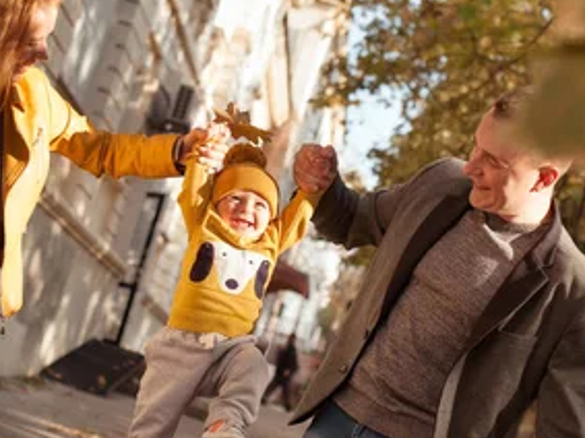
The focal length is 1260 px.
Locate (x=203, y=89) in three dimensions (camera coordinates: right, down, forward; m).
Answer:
(-2.00, -2.90, 28.23)

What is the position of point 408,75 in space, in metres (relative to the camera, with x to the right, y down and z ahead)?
(1.42, -1.77, 15.60)

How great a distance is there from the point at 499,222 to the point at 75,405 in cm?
1343

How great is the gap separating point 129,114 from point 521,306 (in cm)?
1782

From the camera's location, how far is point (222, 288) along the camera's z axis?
13.7 ft

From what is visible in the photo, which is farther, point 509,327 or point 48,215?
point 48,215

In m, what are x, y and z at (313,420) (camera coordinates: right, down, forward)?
(0.06, 0.61, 3.81)

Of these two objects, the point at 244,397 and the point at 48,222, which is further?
the point at 48,222

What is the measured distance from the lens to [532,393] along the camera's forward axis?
3.67 m

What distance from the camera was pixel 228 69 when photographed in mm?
31345

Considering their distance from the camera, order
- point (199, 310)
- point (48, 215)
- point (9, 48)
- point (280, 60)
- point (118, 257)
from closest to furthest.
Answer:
point (9, 48) < point (199, 310) < point (48, 215) < point (118, 257) < point (280, 60)

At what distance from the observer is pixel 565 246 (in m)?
3.60

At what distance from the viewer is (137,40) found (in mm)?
19916

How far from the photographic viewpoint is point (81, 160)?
3.84 m

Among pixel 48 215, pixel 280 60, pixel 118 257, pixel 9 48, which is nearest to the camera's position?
pixel 9 48

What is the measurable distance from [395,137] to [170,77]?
5.79 metres

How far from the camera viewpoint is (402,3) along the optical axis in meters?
16.4

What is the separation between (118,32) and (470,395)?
1646 cm

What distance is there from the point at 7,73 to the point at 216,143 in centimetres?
69

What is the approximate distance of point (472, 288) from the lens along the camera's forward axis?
3.59 meters

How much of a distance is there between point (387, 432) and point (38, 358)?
1564 cm

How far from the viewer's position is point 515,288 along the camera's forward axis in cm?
350
